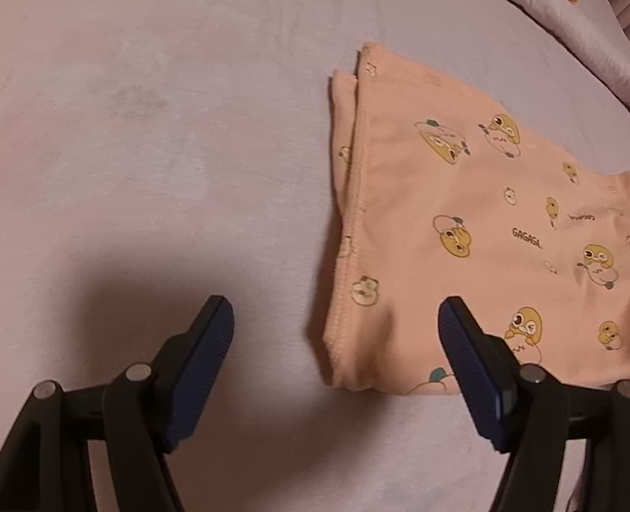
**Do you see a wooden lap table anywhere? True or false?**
false

**Where along the depth axis is the peach duck-print cotton garment at [489, 232], counting from the camera?**
7.7 in

